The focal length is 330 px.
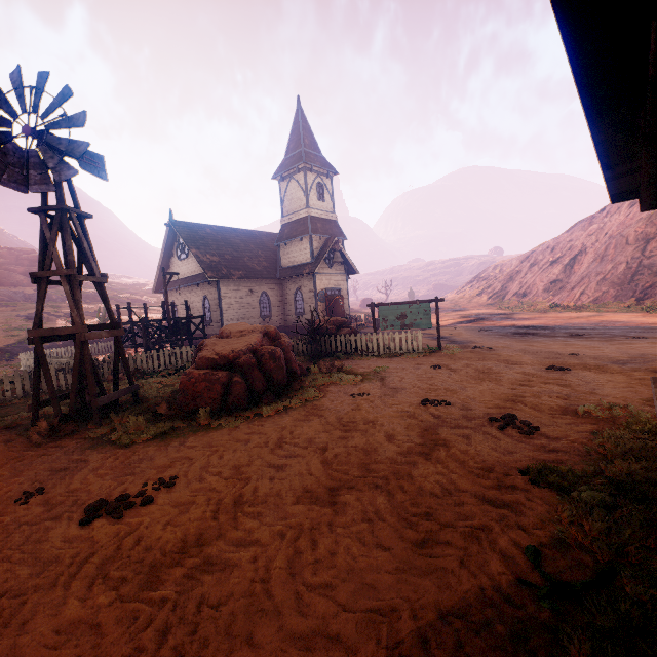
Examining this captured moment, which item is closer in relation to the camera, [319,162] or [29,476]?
[29,476]

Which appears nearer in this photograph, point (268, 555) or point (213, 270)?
point (268, 555)

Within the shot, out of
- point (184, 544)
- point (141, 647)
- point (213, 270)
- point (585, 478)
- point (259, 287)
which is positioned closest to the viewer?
point (141, 647)

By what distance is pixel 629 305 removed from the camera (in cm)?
2580

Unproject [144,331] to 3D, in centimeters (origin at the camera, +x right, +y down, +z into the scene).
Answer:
(-1044, 15, 1861)

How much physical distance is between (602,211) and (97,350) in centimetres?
6378

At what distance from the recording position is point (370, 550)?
10.6 feet

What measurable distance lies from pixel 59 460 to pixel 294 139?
27.9 m

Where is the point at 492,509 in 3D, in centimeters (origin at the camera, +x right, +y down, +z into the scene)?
(183, 202, 367)

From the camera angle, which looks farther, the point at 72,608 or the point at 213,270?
the point at 213,270

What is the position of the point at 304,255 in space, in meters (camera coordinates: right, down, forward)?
(-1.93, -5.86, 26.23)

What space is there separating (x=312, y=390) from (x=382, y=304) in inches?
297

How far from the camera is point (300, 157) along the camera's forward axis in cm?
2578

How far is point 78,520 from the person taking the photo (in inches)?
163

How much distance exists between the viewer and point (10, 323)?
3033 centimetres

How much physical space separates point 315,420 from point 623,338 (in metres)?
14.2

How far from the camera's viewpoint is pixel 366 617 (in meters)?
2.52

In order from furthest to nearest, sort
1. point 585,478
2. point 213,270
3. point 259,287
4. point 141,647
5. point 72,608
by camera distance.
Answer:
point 259,287 → point 213,270 → point 585,478 → point 72,608 → point 141,647

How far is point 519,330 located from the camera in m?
19.2

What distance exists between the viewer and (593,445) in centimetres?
491

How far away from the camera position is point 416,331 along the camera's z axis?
23.7m

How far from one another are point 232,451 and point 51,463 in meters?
3.32

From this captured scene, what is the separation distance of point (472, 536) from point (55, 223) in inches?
410
